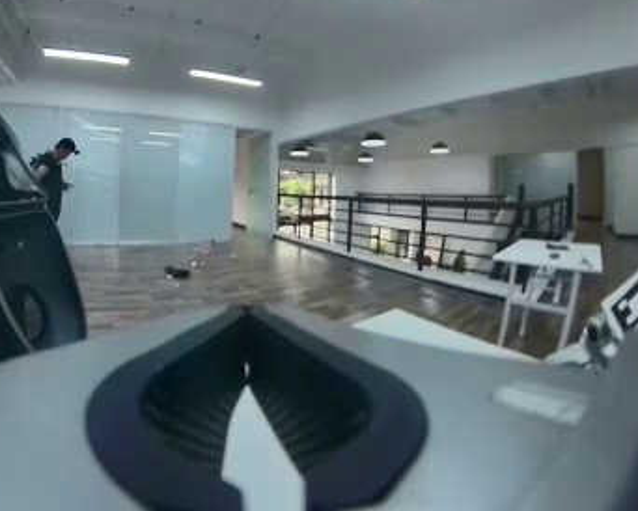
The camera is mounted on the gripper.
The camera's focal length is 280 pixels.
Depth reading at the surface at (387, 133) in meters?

5.04 metres

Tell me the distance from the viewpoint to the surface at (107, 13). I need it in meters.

2.09 metres

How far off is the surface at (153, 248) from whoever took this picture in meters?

3.84 metres

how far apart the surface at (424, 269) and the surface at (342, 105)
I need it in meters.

2.61 metres

